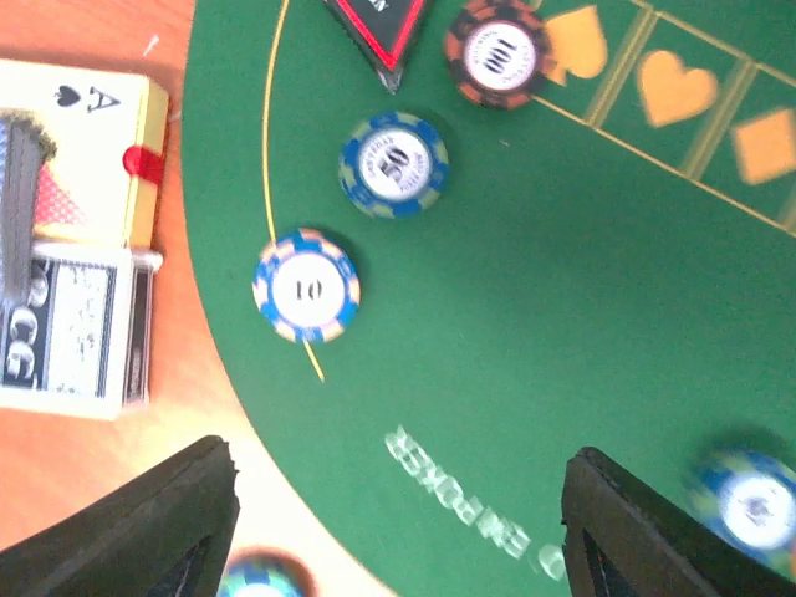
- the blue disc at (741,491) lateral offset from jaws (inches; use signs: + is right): 5.0
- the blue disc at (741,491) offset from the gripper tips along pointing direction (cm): 6.4
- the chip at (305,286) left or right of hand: left
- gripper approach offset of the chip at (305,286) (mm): 102
